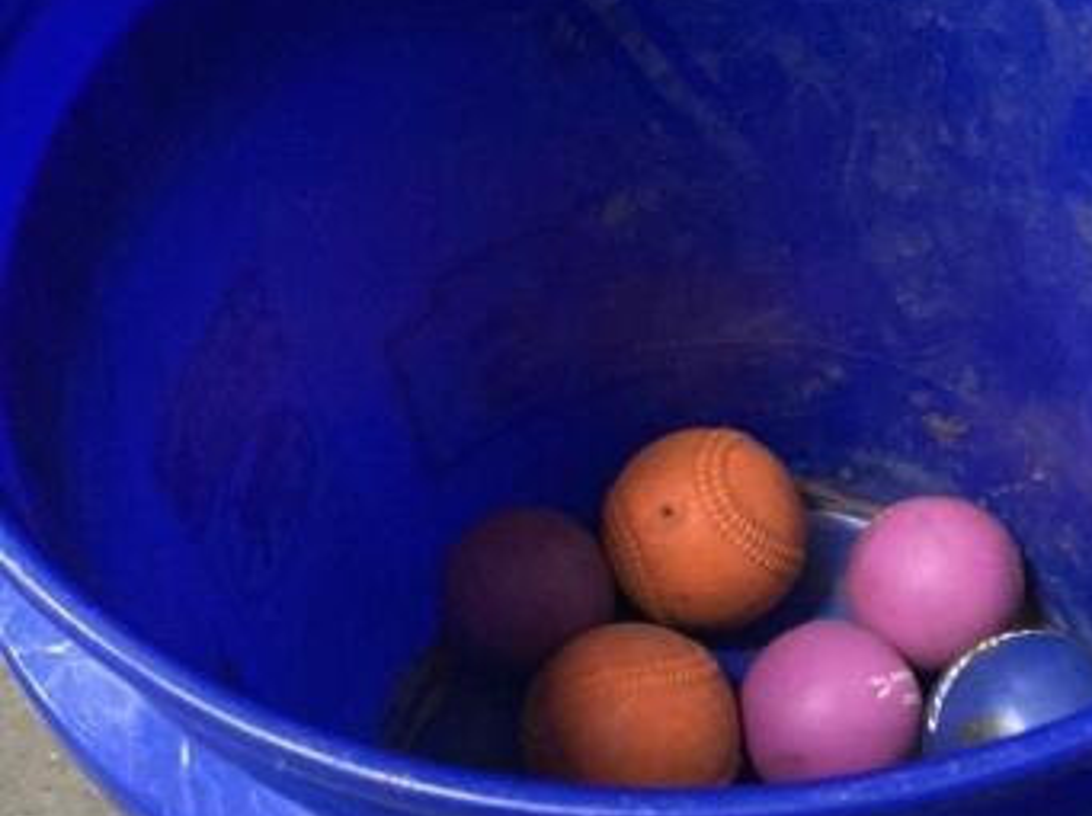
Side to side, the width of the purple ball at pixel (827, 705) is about 57 mm.
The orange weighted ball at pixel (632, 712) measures 68 mm across.
